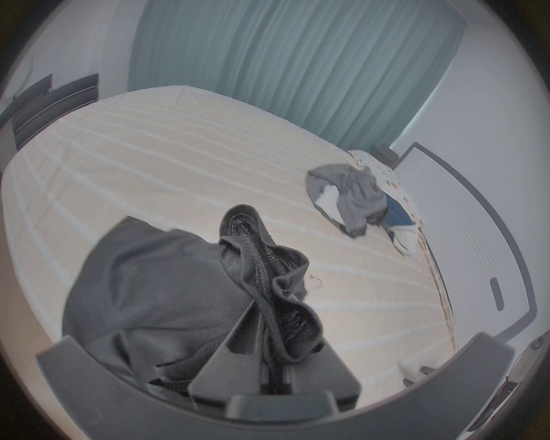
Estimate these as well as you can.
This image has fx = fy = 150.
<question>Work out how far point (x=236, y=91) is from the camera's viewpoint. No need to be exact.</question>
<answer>113cm.</answer>
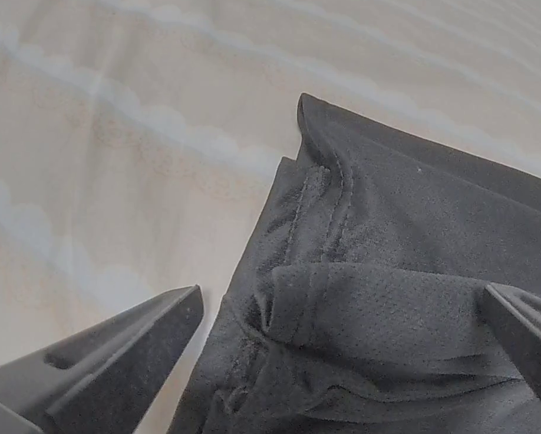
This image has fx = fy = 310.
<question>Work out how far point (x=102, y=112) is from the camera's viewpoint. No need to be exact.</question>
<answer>14cm.</answer>
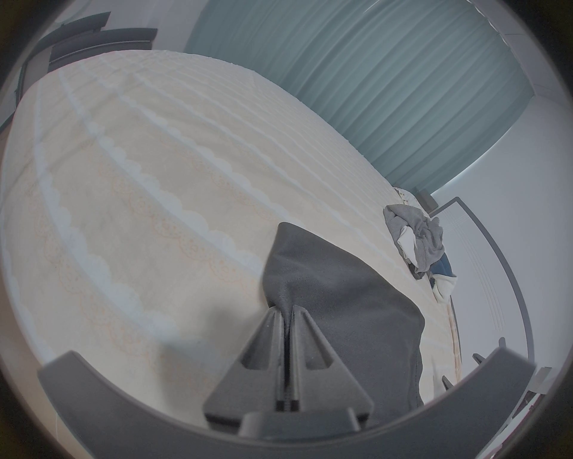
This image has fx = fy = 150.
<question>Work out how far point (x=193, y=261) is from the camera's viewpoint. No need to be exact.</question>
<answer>10cm.</answer>
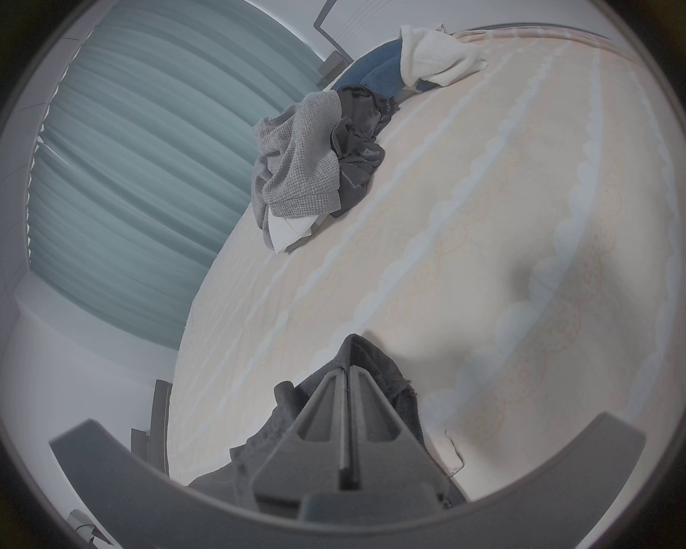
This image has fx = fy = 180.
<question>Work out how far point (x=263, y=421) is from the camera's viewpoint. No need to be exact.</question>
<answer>15cm.</answer>
